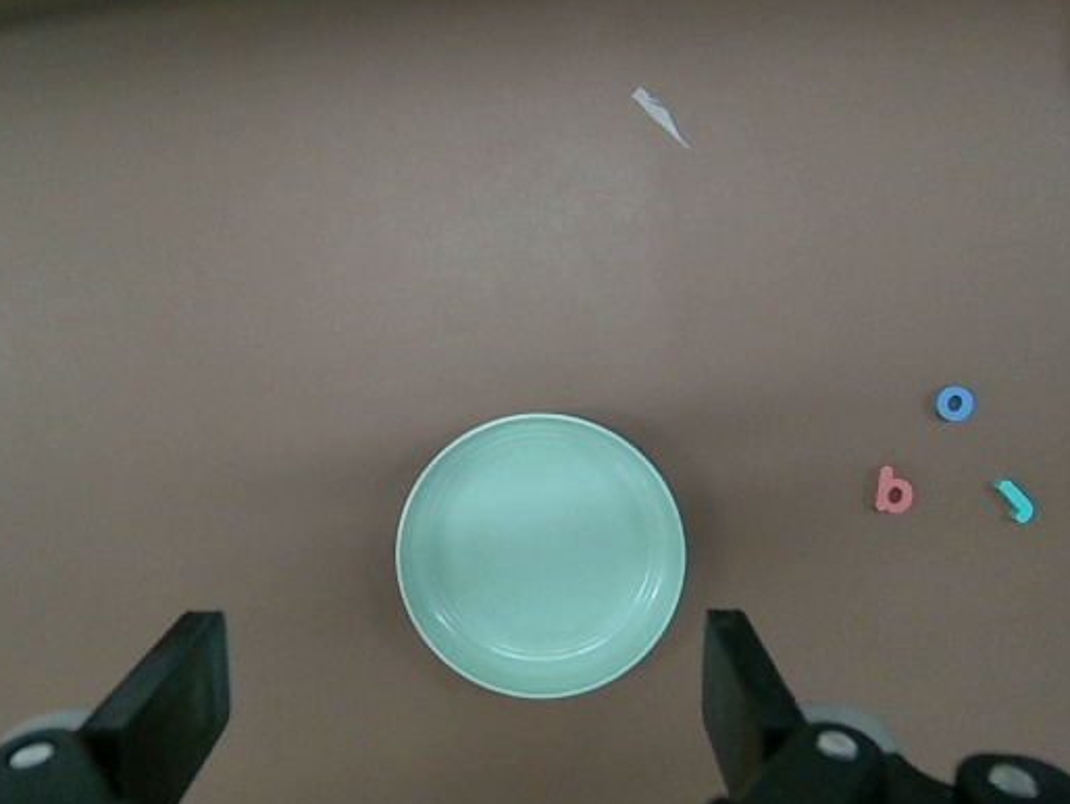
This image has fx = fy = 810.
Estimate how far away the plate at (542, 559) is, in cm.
55.6
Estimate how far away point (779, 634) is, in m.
0.573
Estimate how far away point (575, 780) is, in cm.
57.8
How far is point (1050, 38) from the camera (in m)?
0.560
